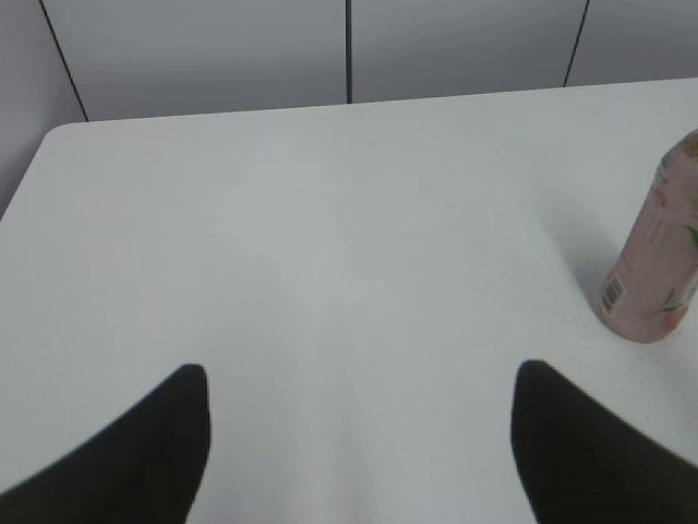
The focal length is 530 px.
Input: Compute the depth of point (208, 58) in camera coordinates. Use inches.
Output: Point (208, 58) sits about 29.5 inches away.
Input: Is point (28, 38) or is point (674, 36) the farther one from the camera?
Output: The more distant is point (674, 36).
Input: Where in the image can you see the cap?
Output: I don't see the cap anywhere in the frame.
Input: What's the range from the camera to the bottle, in inches?
Output: The depth is 14.5 inches.
